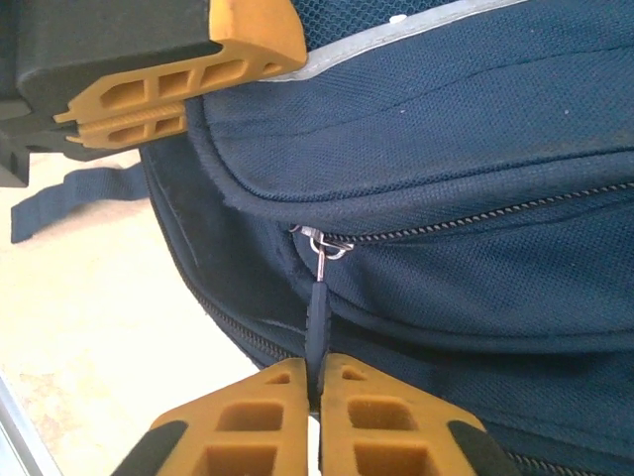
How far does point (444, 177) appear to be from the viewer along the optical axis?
0.266ft

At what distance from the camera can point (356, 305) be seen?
0.112 meters

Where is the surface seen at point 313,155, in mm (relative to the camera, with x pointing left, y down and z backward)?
(1, -20, -93)

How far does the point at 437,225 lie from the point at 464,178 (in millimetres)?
13

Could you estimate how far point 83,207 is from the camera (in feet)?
0.759

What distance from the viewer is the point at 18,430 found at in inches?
8.40

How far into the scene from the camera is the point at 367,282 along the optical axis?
107 millimetres

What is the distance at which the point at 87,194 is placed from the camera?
0.732 ft

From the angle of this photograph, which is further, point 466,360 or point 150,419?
point 150,419

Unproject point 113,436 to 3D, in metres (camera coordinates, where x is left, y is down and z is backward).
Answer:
(0.103, 0.100, -0.192)

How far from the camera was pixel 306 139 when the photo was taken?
0.310ft

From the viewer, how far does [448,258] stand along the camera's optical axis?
3.72 inches

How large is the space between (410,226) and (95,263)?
0.653 feet

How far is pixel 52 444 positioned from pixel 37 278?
0.312 ft

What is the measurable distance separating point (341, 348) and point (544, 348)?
0.168ft

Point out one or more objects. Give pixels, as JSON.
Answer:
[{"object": "small metal ring", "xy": [326, 249]}]

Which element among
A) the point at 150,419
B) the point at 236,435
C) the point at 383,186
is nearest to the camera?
the point at 236,435

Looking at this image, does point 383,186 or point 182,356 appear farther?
point 182,356
